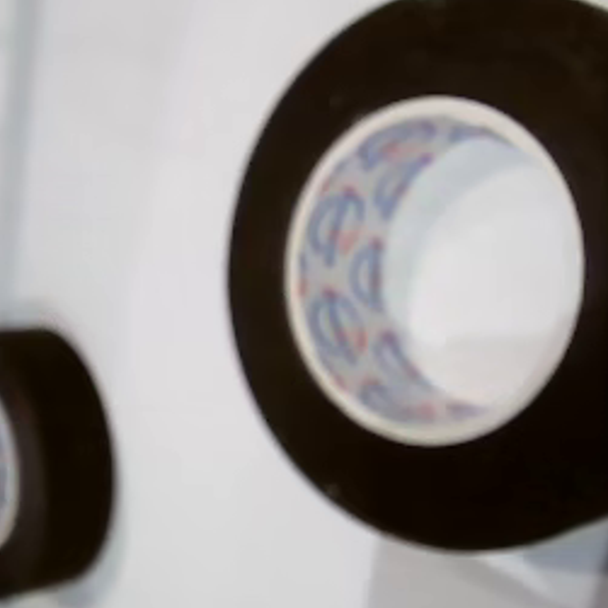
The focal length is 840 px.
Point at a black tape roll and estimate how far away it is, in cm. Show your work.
Position in the image: (15, 415)
Endpoints: (9, 329), (32, 590)
Span in the image = sqrt((32 - 9)^2 + (590 - 329)^2) = 262 px
True span ≈ 6.0 cm
Depth = focal length * true span / span in the image = 840 * 6.0 / 262 = 19.2 cm
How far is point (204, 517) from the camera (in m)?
0.16
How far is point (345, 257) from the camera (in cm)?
11.1
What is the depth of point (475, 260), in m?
0.10
